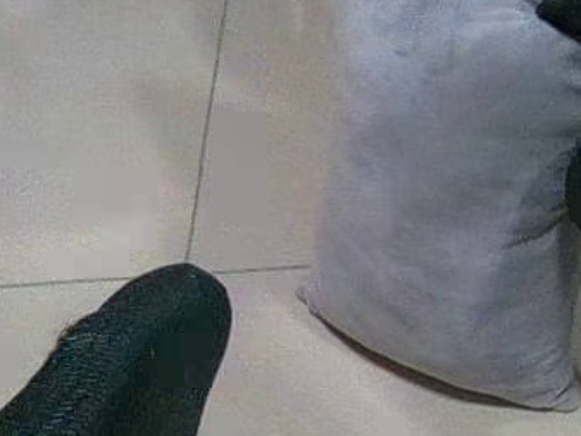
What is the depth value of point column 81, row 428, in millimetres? 66
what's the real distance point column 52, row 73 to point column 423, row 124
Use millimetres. 665
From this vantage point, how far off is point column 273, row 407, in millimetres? 634
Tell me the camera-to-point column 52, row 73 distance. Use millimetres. 970
